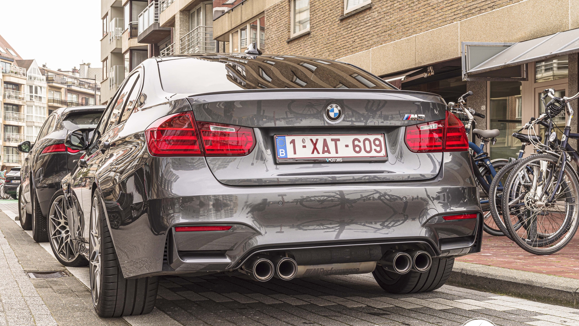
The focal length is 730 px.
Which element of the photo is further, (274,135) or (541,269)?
(541,269)

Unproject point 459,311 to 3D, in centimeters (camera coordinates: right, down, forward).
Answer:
(103, 89, 443)

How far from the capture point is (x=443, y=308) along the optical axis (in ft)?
14.8

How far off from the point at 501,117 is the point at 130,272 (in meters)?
11.7

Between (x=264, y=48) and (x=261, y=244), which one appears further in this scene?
(x=264, y=48)

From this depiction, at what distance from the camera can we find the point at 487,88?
1458cm

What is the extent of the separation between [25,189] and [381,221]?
8.42 meters

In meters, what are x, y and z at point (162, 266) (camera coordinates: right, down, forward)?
(-0.62, 0.50, 3.55)

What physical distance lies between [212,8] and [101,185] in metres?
28.6

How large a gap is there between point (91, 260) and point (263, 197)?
61.7 inches

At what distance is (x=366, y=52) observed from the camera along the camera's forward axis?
17.8m

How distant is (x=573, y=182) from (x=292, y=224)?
3460mm

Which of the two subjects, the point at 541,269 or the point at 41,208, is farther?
the point at 41,208

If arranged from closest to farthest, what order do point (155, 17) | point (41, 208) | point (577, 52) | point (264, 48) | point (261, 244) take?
point (261, 244) → point (41, 208) → point (577, 52) → point (264, 48) → point (155, 17)

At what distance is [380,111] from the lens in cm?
385

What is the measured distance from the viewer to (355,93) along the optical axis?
12.7 ft

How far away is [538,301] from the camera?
4.83 meters

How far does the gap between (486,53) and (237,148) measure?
9.80m

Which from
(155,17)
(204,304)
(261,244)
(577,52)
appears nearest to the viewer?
(261,244)

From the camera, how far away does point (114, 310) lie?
418cm

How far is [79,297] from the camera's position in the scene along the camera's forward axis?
508cm

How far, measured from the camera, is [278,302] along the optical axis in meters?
4.80

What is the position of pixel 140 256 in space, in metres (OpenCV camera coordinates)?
(-0.75, 0.47, 3.66)
